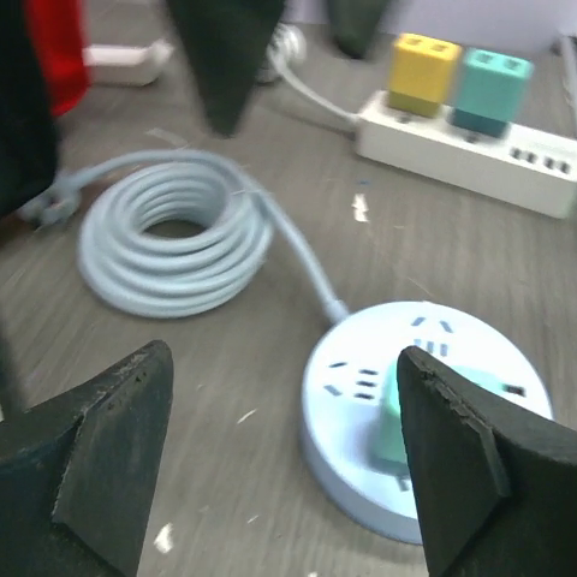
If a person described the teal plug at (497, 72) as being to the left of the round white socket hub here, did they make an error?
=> yes
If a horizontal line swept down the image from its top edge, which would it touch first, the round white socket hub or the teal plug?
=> the teal plug
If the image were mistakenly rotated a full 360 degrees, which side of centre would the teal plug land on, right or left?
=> right
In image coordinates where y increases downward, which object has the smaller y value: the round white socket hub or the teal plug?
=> the teal plug
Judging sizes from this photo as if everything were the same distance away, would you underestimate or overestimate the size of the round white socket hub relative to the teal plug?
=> overestimate
